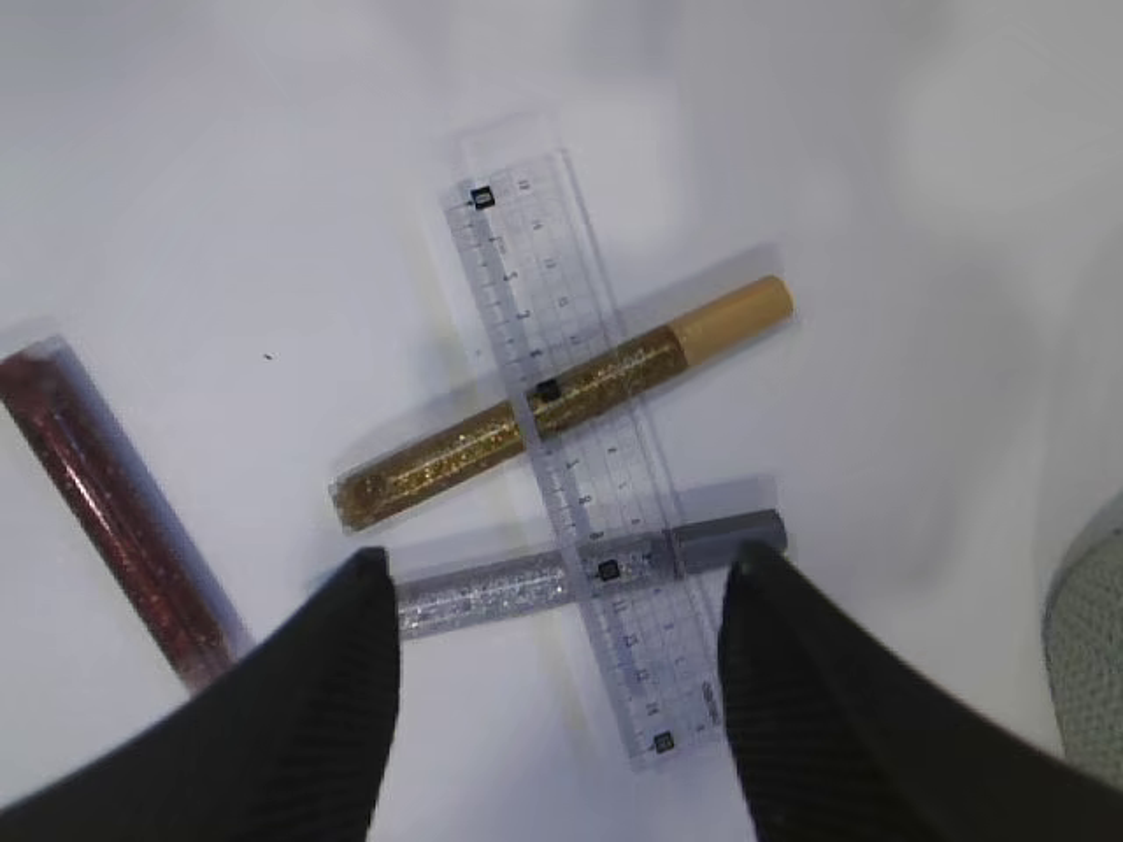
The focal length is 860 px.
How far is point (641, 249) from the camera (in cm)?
23.3
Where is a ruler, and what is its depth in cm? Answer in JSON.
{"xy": [516, 214], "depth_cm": 22.6}
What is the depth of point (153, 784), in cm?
6.6
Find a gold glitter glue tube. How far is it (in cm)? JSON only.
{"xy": [379, 490], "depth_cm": 22.1}
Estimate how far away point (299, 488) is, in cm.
22.8
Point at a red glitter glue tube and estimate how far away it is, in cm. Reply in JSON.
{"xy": [67, 425], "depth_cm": 20.9}
